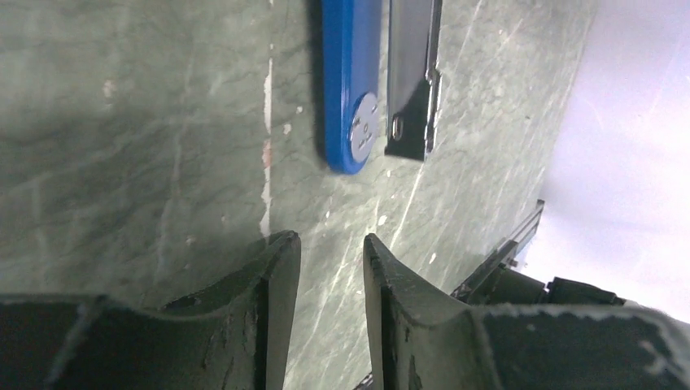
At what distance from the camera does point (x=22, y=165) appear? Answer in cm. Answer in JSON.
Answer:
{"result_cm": 7.7}
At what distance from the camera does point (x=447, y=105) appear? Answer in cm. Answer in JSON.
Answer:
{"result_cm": 22.9}
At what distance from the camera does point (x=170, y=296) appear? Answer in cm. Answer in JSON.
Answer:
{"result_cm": 11.5}
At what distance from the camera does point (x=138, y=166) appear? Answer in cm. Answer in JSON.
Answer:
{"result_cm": 9.5}
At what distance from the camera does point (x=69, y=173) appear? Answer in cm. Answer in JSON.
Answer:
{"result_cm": 8.4}
